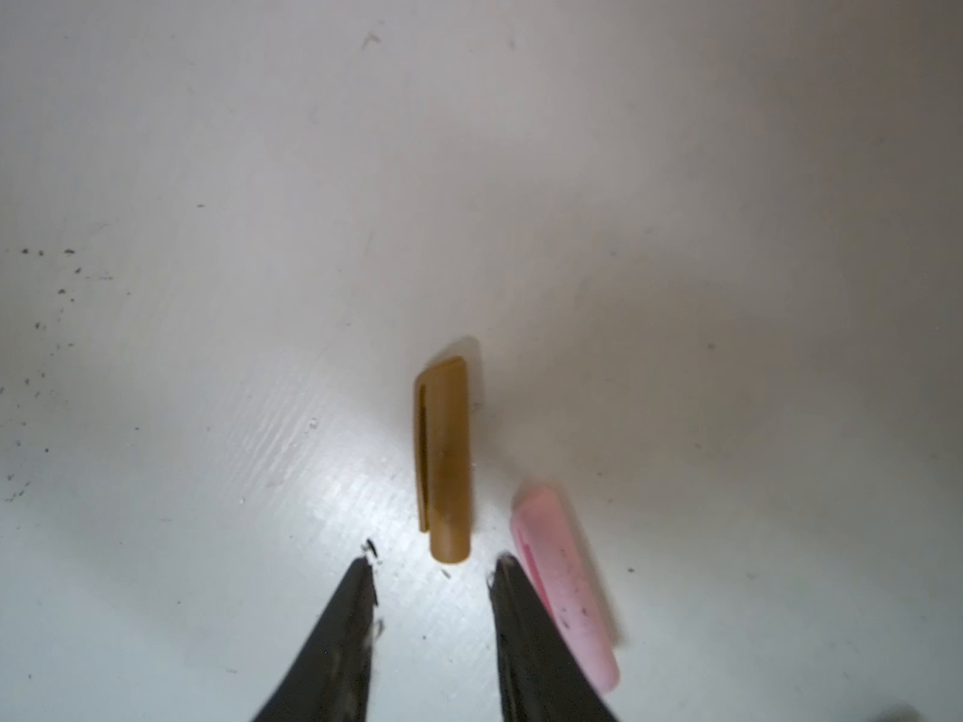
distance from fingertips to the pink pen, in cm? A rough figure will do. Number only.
4
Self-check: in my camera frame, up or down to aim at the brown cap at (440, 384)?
up
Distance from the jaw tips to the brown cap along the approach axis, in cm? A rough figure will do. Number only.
4
